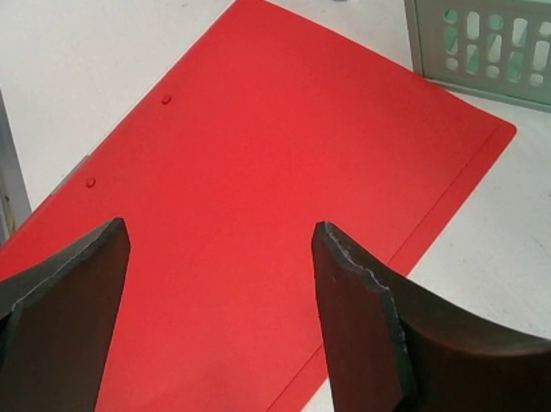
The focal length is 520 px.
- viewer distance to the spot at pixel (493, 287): 11.5 inches.
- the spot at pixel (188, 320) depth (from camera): 13.0 inches.
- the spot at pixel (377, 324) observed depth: 3.4 inches.
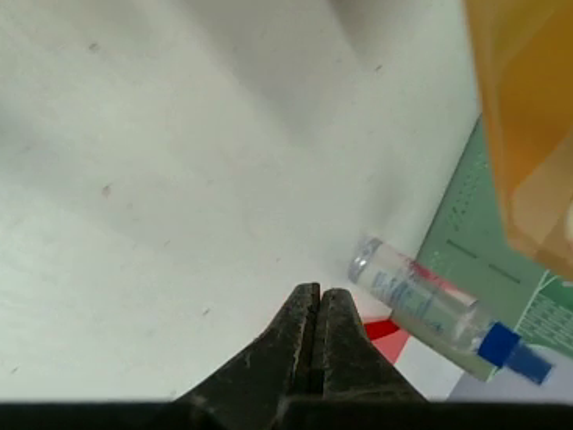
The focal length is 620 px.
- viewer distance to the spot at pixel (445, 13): 12.3 inches.
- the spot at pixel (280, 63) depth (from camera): 9.2 inches.
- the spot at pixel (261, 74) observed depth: 9.1 inches.
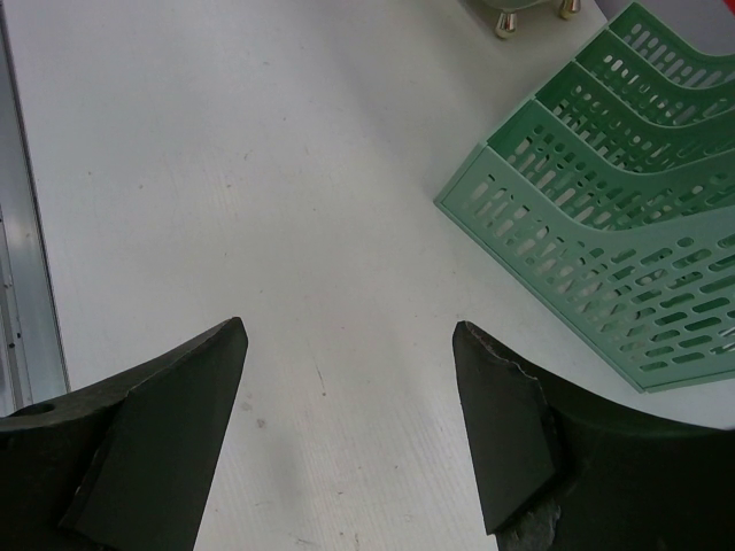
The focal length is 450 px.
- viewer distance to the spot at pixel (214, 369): 4.8 inches.
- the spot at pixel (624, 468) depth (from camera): 2.1 inches.
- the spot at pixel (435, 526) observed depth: 12.2 inches.
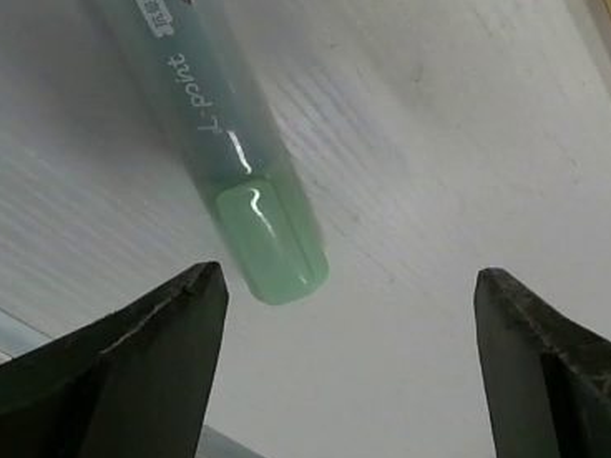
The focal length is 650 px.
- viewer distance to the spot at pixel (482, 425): 10.4 inches.
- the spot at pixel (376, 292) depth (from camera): 8.3 inches.
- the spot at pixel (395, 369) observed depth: 9.3 inches.
